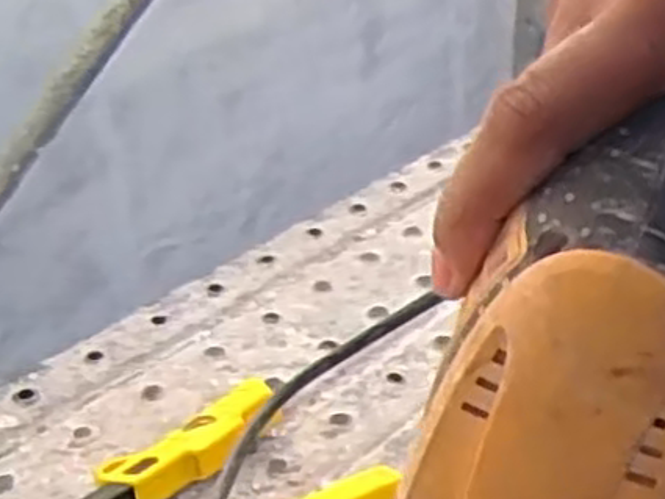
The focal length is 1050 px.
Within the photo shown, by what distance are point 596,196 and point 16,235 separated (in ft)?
2.634

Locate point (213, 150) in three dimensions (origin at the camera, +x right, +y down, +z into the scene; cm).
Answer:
(-12.1, -10.1, 109.6)

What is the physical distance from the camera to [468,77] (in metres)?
1.447

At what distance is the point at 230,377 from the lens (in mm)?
637

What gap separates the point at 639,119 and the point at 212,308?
51.4cm

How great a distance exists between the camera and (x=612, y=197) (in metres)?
0.205

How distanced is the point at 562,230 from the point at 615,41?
1.60 inches

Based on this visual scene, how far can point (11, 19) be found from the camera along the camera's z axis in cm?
86.5

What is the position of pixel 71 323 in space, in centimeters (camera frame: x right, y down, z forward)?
(-25.2, 7.1, 103.6)

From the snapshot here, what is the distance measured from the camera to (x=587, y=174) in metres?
0.212

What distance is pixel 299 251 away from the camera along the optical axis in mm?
770

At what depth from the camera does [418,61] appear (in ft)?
4.382

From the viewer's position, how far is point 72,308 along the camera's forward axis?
3.385ft

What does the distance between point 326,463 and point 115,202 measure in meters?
0.513

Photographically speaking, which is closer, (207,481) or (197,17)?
(207,481)

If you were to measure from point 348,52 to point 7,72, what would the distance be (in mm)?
436

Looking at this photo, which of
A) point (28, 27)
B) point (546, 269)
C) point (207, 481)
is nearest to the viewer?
point (546, 269)

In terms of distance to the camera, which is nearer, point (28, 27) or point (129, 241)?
point (28, 27)

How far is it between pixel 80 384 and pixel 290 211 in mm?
599

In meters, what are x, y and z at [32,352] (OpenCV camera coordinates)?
(-0.282, 0.098, 1.011)

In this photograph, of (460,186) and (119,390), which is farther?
(119,390)

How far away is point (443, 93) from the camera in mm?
1424

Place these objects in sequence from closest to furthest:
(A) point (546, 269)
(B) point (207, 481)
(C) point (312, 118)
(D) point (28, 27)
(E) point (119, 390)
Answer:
1. (A) point (546, 269)
2. (B) point (207, 481)
3. (E) point (119, 390)
4. (D) point (28, 27)
5. (C) point (312, 118)
